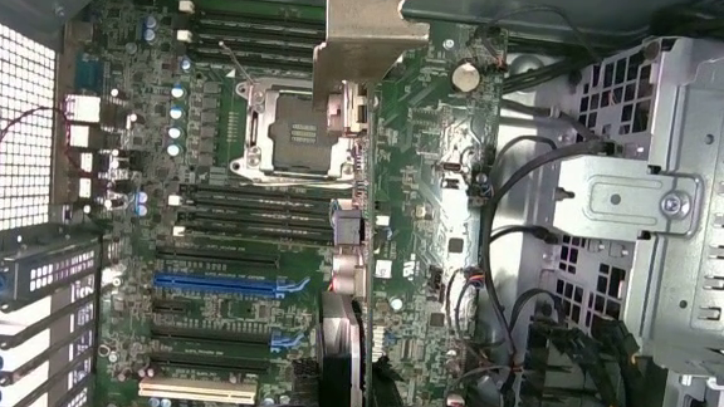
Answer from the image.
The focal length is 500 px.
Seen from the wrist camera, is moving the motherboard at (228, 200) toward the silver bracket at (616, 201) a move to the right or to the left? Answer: Right.
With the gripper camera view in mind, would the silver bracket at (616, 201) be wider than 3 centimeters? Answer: Yep.
